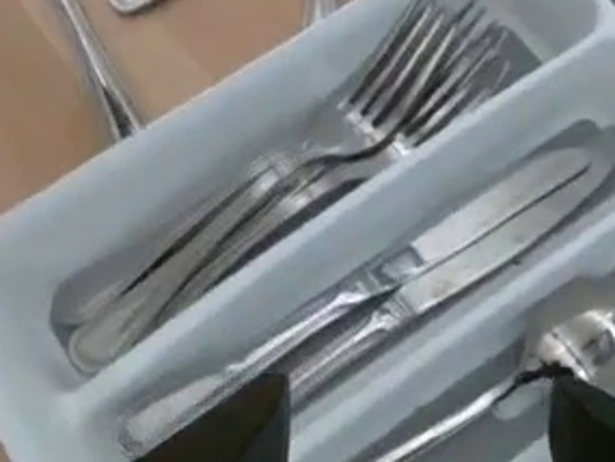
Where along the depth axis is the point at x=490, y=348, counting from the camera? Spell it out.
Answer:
Ten inches.
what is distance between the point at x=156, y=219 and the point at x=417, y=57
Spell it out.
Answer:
Five inches.
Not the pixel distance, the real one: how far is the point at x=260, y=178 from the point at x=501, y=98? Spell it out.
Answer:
Four inches.
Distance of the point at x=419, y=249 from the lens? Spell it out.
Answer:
Eleven inches.
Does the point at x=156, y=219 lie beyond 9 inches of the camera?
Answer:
Yes.
